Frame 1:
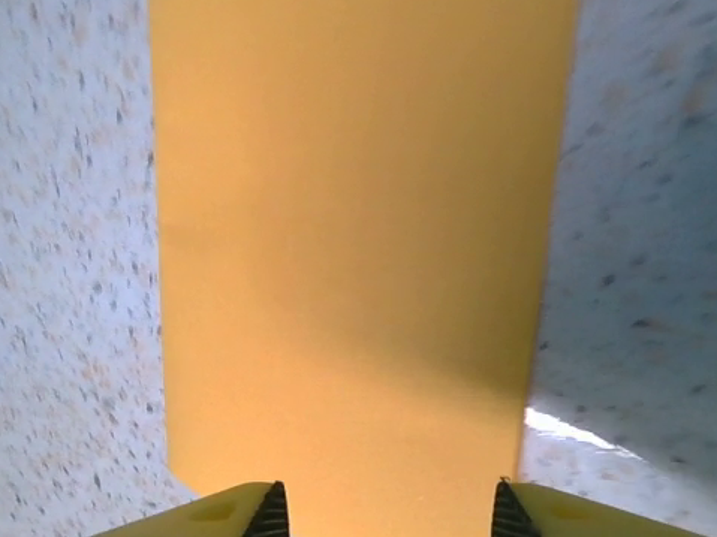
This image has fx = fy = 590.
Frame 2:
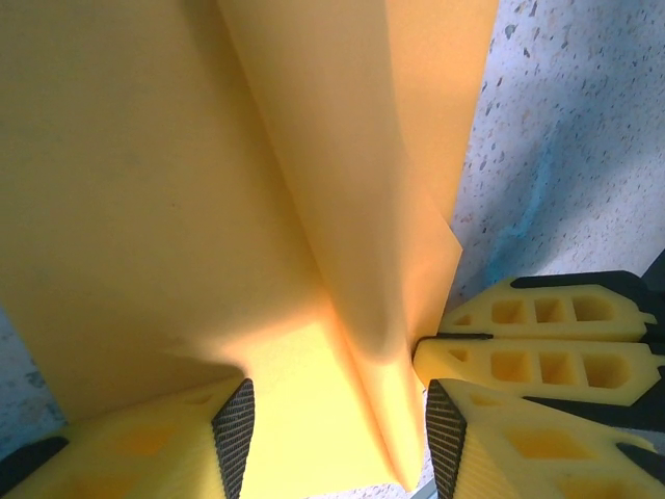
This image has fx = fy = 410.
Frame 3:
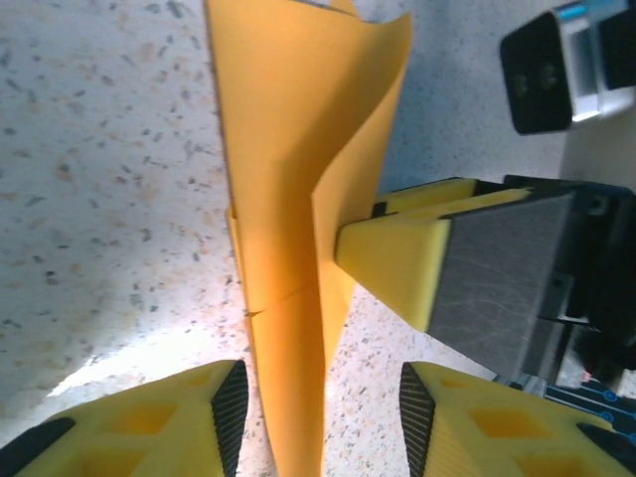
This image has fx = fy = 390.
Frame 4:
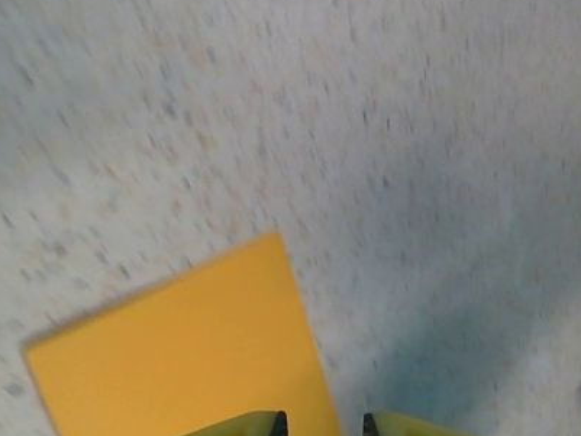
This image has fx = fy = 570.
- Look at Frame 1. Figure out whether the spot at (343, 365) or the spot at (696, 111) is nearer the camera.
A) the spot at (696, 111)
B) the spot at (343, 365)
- A
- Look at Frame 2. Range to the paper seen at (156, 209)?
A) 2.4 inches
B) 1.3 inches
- A
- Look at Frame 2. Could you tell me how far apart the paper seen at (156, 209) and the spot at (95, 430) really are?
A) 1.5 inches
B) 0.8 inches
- A
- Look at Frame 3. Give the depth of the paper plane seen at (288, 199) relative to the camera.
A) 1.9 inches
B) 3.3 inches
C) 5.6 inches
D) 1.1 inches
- C
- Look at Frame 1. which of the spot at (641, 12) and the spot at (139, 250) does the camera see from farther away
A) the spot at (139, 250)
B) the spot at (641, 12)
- A
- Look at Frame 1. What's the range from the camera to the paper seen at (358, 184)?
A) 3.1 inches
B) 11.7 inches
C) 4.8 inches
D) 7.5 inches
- C
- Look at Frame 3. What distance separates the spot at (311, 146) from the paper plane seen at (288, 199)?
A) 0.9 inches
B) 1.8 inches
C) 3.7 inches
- A
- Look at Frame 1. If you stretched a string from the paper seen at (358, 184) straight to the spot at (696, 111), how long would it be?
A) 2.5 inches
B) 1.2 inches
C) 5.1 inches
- A
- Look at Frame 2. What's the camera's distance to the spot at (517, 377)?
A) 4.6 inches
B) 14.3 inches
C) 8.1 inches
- A
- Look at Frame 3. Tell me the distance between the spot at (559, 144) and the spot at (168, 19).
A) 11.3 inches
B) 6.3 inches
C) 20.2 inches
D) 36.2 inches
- C
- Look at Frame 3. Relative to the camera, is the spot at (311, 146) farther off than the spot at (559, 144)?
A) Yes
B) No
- B
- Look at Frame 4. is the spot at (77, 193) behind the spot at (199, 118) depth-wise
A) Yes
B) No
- B
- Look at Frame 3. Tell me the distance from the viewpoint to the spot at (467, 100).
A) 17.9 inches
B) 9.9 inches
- B
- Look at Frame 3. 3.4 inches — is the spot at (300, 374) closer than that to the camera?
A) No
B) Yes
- A
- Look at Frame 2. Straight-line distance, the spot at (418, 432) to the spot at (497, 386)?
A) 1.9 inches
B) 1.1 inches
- A
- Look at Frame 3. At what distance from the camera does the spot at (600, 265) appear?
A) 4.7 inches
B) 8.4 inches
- A
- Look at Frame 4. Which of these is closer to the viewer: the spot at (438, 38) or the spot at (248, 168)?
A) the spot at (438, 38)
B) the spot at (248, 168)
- B
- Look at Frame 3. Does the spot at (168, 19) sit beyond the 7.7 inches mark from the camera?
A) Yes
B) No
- B
